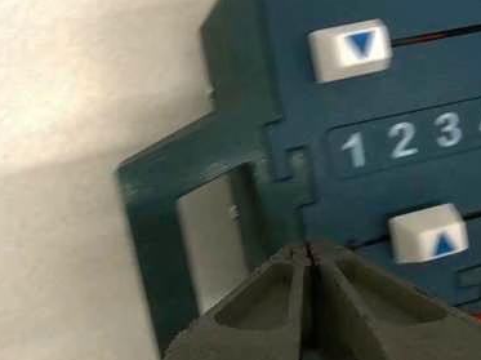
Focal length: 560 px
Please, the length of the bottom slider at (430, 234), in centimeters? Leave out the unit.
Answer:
2.1
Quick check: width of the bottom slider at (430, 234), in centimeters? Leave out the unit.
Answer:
1.5
